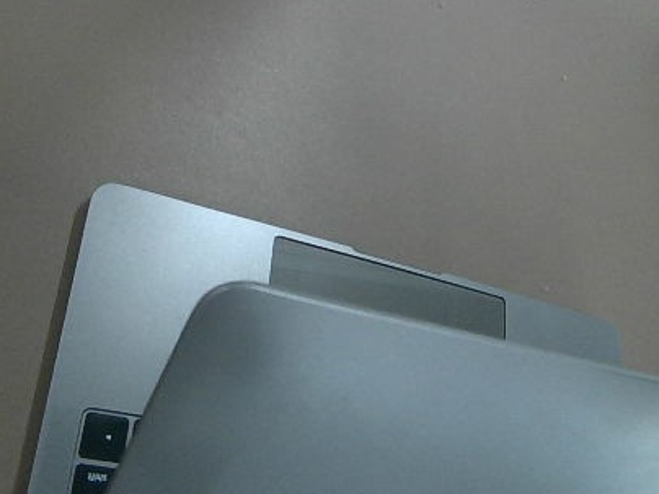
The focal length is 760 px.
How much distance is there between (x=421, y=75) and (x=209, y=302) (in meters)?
0.275

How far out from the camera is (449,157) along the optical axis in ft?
1.400

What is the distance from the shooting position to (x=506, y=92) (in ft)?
1.524

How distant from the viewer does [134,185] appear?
326 mm

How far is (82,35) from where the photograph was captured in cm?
33.2

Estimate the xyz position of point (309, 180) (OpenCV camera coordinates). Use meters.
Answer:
(-0.010, -0.033, 0.375)

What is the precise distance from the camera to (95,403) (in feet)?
0.946

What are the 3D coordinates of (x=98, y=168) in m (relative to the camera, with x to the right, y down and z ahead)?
(-0.100, -0.034, 0.320)

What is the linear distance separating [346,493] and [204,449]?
39mm

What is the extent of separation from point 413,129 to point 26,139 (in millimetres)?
206

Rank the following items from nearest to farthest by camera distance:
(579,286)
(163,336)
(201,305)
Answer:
(201,305)
(163,336)
(579,286)

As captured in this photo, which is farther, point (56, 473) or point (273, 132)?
point (273, 132)

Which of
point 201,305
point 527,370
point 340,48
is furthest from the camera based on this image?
point 340,48

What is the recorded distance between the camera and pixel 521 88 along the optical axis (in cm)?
47.2

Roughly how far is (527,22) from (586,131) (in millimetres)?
79

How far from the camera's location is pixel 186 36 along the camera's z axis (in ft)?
1.177

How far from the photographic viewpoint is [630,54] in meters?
0.539

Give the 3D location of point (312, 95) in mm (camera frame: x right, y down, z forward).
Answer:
(-9, -78, 389)

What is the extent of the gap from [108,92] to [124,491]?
7.97 inches

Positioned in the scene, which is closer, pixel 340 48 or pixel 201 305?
pixel 201 305

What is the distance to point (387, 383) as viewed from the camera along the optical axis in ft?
0.685

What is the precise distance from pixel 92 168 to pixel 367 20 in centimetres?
18.6
